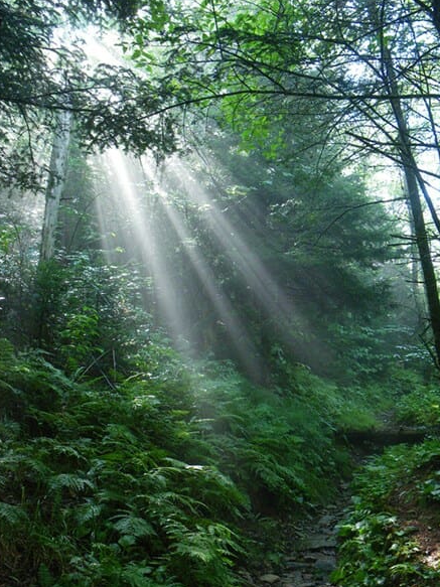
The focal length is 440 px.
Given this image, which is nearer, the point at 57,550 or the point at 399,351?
the point at 57,550

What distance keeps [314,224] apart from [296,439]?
172 inches

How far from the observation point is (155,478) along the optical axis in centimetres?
461

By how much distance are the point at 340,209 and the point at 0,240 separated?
7332 mm

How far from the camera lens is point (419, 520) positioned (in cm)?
506

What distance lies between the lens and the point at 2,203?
56.4ft

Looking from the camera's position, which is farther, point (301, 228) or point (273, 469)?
point (301, 228)

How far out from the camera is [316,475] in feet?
28.3

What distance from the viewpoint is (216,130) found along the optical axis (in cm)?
1229

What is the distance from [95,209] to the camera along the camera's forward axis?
1600cm

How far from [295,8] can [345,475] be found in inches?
344

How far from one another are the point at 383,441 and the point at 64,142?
12.4 metres

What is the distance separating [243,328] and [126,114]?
7.10 m

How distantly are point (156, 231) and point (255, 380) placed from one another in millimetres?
4812

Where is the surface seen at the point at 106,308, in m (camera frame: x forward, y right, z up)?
(8.88, -2.28, -0.30)

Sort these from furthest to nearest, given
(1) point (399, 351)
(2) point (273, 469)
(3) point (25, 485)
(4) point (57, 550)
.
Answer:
(1) point (399, 351) → (2) point (273, 469) → (3) point (25, 485) → (4) point (57, 550)

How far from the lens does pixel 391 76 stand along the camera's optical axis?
5981 millimetres

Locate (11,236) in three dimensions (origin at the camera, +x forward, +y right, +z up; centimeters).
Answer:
(812, -381, 105)

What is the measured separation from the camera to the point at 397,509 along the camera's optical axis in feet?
18.6

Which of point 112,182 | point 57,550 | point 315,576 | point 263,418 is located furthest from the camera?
point 112,182

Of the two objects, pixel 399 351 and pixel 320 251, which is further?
pixel 399 351

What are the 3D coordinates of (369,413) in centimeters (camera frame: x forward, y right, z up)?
(1504, 509, -409)

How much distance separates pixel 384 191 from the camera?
2694 cm
